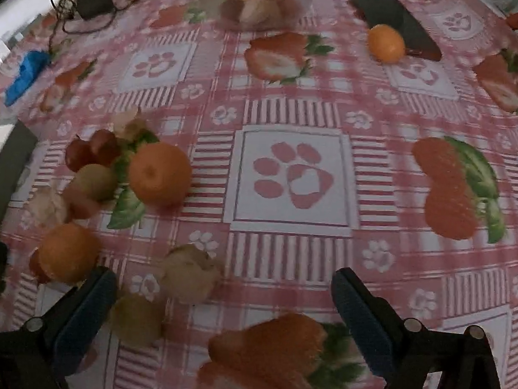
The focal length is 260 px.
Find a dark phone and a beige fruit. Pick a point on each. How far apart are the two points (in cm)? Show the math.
Dark phone: at (394, 23), depth ≈ 19.7 cm
Beige fruit: at (193, 274), depth ≈ 11.5 cm
Gap across the image ≈ 30.5 cm
Depth gap = 19.7 − 11.5 = 8.2 cm
Distance = √(gap across the image² + depth gap²) = √(30.5² + 8.2²) = 31.6 cm
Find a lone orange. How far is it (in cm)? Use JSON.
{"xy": [385, 43], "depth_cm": 16.1}
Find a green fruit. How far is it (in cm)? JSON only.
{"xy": [136, 320], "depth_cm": 11.2}
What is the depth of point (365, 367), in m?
0.095
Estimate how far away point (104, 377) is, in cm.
11.2
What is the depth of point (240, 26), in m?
0.217
